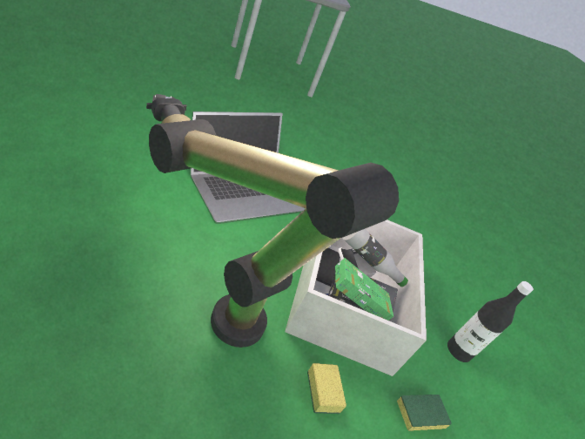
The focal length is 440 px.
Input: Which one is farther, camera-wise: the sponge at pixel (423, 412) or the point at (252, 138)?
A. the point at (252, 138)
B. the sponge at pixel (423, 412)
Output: A. the point at (252, 138)
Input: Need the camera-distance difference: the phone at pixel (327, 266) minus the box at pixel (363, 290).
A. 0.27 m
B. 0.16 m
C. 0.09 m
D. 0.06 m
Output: A. 0.27 m
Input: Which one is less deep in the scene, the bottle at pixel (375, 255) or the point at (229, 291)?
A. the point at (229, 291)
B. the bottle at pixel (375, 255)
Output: A. the point at (229, 291)
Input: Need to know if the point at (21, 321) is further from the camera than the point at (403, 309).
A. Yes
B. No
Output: B. No
